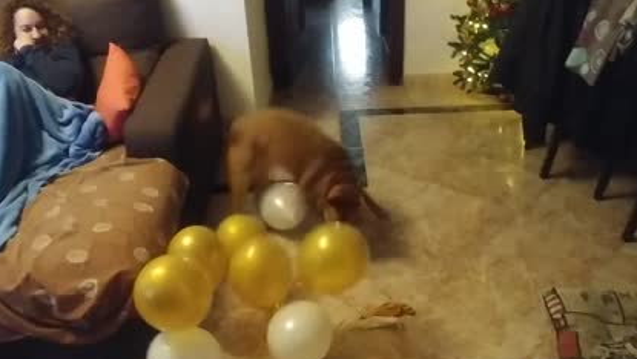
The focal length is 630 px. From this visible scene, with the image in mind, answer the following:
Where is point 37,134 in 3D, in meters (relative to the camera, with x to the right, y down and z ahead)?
(-0.91, -0.14, 2.03)

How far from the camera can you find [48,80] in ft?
7.33

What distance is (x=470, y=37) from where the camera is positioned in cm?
327

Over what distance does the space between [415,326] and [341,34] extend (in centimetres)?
289

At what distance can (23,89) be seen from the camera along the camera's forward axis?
1984 millimetres

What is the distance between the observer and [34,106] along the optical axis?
6.66 ft

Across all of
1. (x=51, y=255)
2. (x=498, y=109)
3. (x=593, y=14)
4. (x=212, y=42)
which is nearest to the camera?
(x=51, y=255)

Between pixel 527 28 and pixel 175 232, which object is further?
pixel 527 28

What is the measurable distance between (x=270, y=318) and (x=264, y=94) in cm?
155

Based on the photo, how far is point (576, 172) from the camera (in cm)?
264

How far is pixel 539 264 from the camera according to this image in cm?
211

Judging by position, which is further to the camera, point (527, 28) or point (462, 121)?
point (462, 121)

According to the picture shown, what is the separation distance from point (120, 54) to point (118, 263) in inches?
36.9

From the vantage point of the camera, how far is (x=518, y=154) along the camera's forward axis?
279 cm

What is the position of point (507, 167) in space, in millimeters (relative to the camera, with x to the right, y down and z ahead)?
(807, -48, 2684)

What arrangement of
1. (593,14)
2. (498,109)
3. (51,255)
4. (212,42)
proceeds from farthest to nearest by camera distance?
(498,109) → (212,42) → (593,14) → (51,255)

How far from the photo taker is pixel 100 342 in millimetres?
1703

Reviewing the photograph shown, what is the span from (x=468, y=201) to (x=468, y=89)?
113cm

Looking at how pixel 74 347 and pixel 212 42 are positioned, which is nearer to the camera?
pixel 74 347

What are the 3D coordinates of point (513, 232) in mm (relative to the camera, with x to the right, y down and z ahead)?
(711, 194, 2277)

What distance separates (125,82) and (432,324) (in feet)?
4.25

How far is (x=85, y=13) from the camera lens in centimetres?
239

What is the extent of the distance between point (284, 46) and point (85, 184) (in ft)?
5.94
